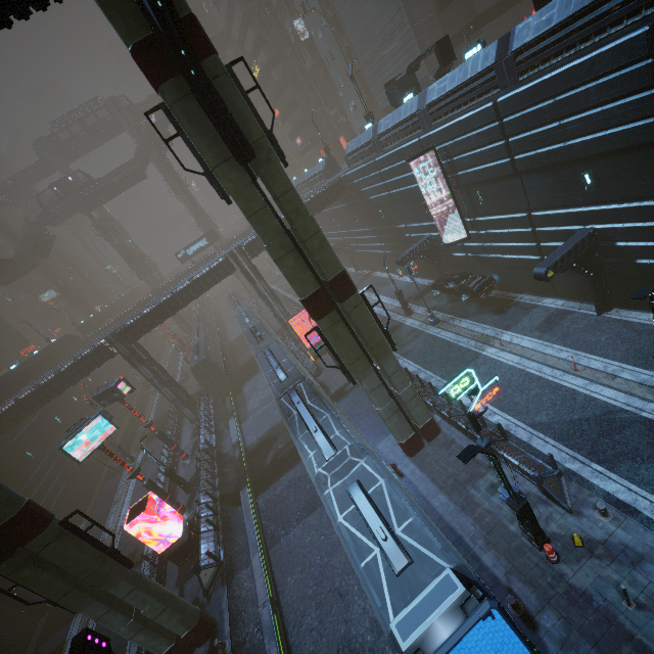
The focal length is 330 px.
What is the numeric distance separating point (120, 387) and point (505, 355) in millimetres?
26689

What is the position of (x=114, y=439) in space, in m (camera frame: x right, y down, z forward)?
(-27.82, 14.82, 42.91)

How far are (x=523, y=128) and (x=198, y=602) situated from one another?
28.3 metres

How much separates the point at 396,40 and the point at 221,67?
30051mm

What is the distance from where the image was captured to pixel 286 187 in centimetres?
1163

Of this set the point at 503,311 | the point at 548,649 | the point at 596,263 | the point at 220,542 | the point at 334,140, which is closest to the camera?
the point at 548,649

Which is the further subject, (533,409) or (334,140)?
(334,140)

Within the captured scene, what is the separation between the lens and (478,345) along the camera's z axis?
67.8 feet

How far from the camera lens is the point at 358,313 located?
45.1 ft

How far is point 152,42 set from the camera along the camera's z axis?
9375 millimetres

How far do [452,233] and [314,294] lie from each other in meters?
16.2

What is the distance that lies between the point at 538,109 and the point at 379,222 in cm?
1880

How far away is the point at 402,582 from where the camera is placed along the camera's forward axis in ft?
32.0

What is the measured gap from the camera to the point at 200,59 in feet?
32.3

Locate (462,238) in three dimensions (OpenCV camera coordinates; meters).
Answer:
(9.39, -6.13, 22.69)

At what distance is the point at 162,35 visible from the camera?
888 centimetres

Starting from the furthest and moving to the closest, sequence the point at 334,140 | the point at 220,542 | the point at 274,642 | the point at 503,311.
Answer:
the point at 334,140, the point at 503,311, the point at 220,542, the point at 274,642

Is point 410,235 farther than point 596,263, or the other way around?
point 410,235

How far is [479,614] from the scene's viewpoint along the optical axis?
277 inches

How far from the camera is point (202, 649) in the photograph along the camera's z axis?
14680mm

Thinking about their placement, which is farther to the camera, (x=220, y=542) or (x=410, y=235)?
(x=410, y=235)

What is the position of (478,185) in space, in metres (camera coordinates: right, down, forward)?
(9.19, -8.58, 19.81)

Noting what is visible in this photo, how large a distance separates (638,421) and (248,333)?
29.4 m
